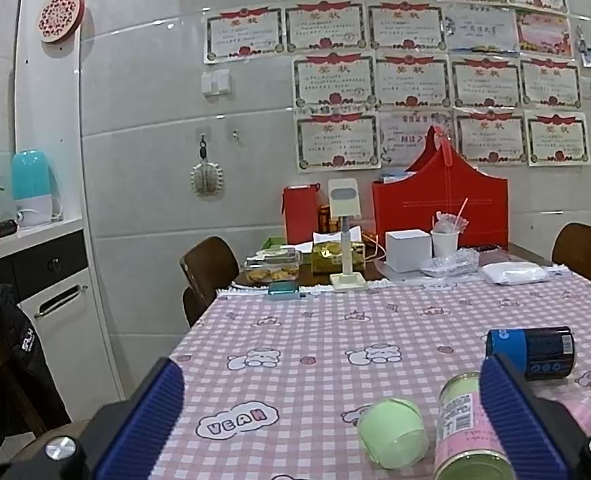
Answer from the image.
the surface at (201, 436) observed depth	0.418 m
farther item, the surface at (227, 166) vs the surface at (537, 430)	the surface at (227, 166)
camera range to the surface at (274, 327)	0.720 m
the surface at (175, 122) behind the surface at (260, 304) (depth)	0.560 m
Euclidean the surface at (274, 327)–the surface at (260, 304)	0.136 m
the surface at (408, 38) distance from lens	1.293 m
